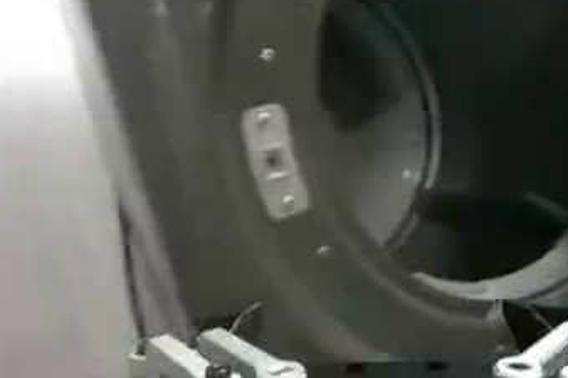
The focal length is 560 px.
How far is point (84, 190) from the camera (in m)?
1.059
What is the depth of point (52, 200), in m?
1.050
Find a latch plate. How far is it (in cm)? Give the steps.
Position in the image: (274, 160)
Opposite edges: (259, 105), (288, 216)
Apparent size = √((288 − 259)² + (216 − 105)²) = 115 px
Physical size ≈ 8.5 cm
Depth = focal length × physical size / apparent size = 560 × 8.5 / 115 = 41.4 cm
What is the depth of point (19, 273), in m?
1.040
